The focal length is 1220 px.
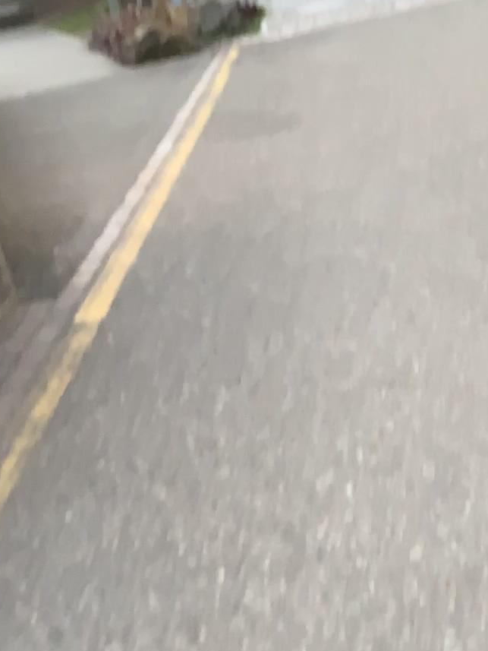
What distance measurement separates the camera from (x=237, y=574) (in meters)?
2.85

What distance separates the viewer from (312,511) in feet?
10.1

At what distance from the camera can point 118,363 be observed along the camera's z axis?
14.8 feet

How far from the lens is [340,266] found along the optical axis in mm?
5053

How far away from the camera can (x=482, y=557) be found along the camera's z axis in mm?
2716

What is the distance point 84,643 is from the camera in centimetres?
268

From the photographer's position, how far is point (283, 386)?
3.96m

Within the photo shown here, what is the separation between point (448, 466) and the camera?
125 inches
